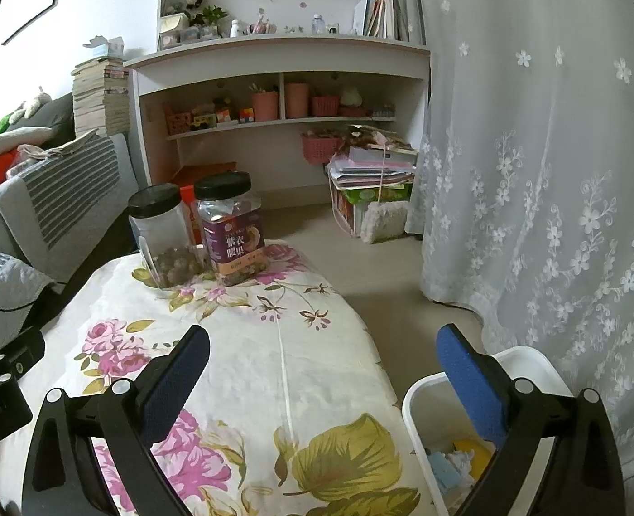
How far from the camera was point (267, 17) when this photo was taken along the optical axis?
0.881 meters

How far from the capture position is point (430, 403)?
0.963ft

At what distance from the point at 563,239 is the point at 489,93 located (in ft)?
1.077

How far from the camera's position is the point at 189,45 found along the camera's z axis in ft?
1.847

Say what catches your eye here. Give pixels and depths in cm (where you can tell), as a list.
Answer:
- lace curtain (551, 180)
- white bin (420, 402): 27.8 cm

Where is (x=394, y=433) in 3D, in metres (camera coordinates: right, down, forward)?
(0.078, 0.180, 0.238)

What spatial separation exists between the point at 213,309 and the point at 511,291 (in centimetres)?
57.3

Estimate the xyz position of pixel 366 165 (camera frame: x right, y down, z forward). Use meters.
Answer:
(0.177, -0.335, 0.962)

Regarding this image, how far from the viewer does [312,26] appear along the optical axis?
894 mm

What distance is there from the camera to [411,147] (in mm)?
1010

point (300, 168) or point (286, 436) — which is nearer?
point (286, 436)

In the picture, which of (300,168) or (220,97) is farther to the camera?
(300,168)

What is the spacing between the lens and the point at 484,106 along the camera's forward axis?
44.3cm

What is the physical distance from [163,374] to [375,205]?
38.52 inches

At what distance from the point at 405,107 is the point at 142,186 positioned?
1208 mm

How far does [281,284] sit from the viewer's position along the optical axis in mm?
455

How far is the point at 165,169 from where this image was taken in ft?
3.119

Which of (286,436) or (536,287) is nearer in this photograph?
(286,436)
